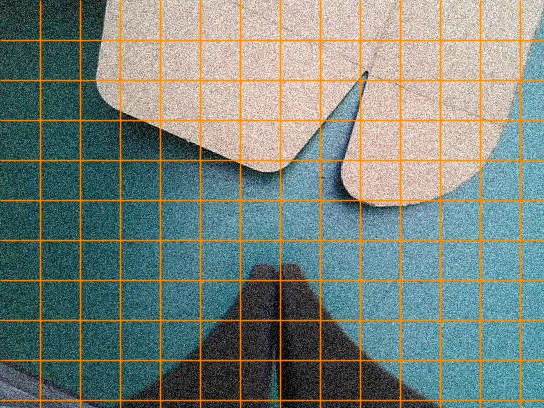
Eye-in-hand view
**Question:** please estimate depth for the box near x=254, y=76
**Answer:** 28.0 cm

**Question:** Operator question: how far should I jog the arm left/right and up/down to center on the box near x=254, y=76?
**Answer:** left: 1.3 cm and up: 4.1 cm

